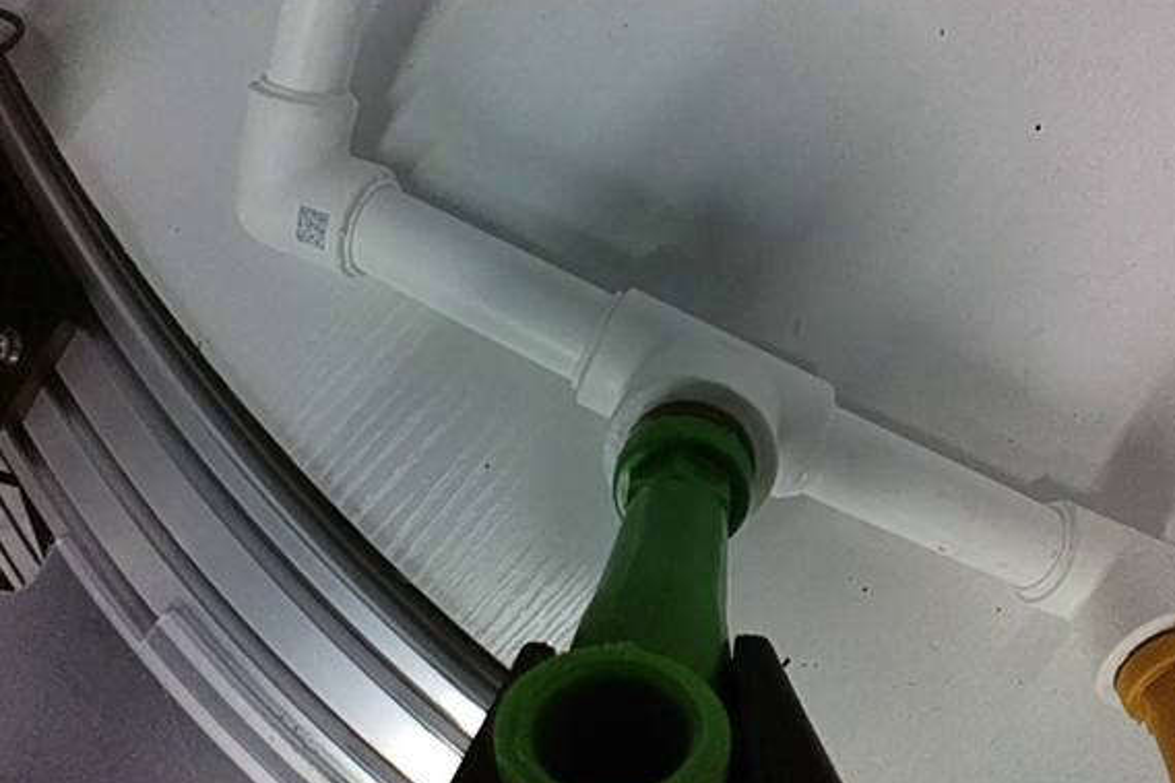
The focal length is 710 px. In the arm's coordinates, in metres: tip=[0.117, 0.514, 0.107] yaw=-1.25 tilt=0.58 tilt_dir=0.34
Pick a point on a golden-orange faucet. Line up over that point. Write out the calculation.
Golden-orange faucet: pixel (1163, 680)
Going straight down, the gripper lands at: (661, 665)
Error right in the picture ≈ 0.130 m
Error up in the picture ≈ -0.041 m
Picture right, in the arm's axes = (cos(yaw), sin(yaw)) = (cos(-1.25), sin(-1.25)) = (0.315, -0.949)
Picture up, in the arm's axes = (-sin(yaw), cos(yaw)) = (0.949, 0.315)
Move = error right * picture right + error up * picture up = 0.130 * (0.315, -0.949) + (-0.041) * (0.949, 0.315) = (0.002, -0.136) m
Target = tip + move = (0.117, 0.514) + (0.002, -0.136) = (0.119, 0.378) m
Distance to move = sqrt(0.002^2 + (-0.136)^2) = 0.136 m
Lined up before moving (within 0.02 m)? 0.136 >= 0.02, so no
